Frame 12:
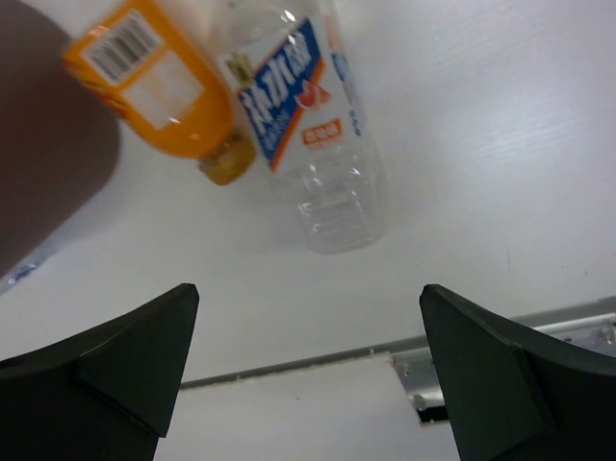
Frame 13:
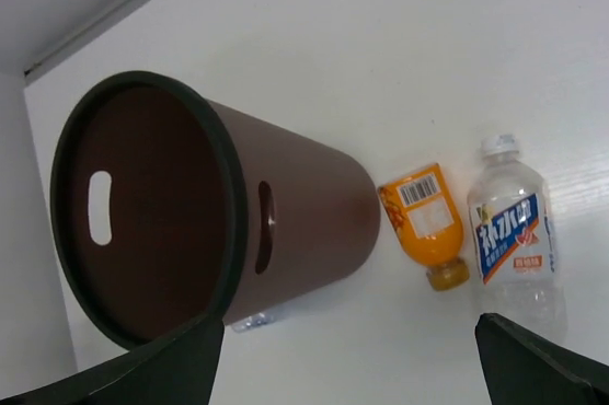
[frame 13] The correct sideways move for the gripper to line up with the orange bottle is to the right.
